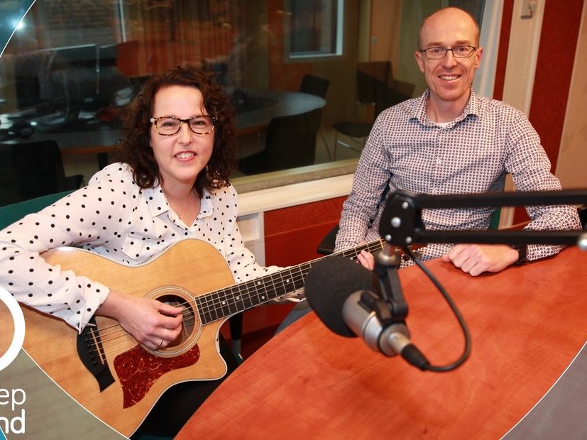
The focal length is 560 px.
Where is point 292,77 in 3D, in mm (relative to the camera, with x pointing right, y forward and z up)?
(-3, 2574, 657)

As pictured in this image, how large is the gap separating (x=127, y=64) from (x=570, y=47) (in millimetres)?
1820

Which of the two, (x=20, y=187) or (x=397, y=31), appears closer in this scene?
(x=20, y=187)

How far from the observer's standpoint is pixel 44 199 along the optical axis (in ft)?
4.64

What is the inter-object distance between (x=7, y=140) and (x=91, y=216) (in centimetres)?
88

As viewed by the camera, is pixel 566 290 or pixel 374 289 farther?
pixel 566 290

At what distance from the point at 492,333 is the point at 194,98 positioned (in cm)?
84

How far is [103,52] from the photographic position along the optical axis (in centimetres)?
214

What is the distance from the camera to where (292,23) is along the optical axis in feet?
8.09

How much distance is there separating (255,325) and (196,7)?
4.34ft

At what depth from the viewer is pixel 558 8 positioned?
2.45 metres

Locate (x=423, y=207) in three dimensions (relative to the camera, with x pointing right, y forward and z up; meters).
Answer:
(0.13, 0.55, 0.01)

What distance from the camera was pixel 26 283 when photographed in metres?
1.05

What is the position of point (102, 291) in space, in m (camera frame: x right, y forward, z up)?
(-0.40, 1.16, -0.15)

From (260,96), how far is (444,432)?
6.34ft

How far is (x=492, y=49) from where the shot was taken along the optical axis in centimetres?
264

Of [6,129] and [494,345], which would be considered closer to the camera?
[494,345]

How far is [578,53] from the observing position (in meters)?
2.08

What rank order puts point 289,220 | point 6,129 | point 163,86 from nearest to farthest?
point 163,86, point 6,129, point 289,220

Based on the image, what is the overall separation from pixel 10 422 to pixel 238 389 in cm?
34

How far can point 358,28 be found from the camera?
2.66 m

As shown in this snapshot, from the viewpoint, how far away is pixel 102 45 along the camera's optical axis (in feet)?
6.98

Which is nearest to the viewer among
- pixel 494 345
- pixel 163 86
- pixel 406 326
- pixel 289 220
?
pixel 406 326
